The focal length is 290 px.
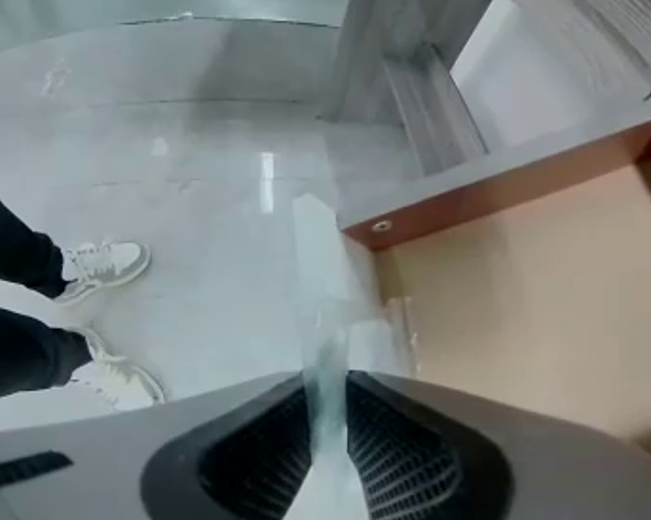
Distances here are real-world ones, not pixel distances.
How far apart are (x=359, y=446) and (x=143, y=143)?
914 mm

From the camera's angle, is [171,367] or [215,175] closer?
[171,367]

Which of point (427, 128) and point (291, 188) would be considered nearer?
point (427, 128)

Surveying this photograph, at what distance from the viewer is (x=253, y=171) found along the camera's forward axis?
29.43 inches

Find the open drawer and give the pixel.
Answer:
(577, 308)

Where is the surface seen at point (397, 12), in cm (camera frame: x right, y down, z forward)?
(16.9, -58.6, 52.4)

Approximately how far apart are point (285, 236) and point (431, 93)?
518 millimetres

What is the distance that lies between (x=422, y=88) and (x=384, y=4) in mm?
226

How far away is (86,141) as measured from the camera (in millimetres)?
677

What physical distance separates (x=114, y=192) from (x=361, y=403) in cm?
83.0

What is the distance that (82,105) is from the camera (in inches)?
27.29

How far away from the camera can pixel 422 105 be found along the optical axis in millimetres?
619

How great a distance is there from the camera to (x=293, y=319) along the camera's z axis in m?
0.650

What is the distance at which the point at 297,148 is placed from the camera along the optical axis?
798 millimetres

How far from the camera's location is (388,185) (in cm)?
81.7

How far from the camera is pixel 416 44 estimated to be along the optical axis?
0.612 m

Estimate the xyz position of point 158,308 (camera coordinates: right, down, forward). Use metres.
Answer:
(-0.374, 0.113, 0.593)
